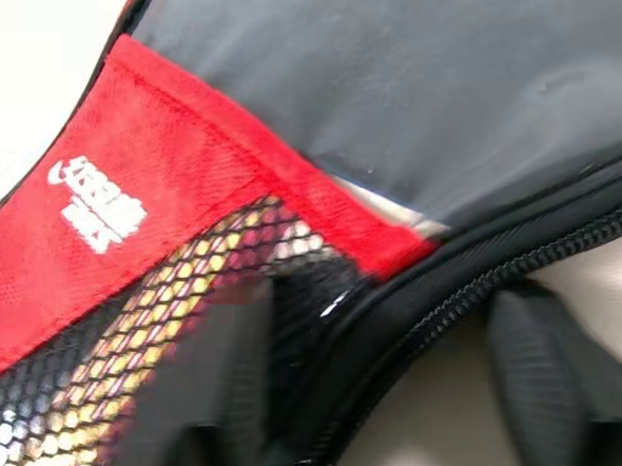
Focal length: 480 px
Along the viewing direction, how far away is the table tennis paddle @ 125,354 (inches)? The depth is 3.8 in.
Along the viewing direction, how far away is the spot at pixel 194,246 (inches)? The depth is 3.9 in.
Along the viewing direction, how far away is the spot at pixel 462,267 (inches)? The depth is 3.2 in.
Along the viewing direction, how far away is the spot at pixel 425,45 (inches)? The depth is 4.3 in.
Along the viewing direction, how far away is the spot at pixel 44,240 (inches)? The depth is 4.6 in.
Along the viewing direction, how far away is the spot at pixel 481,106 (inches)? The depth is 3.7 in.
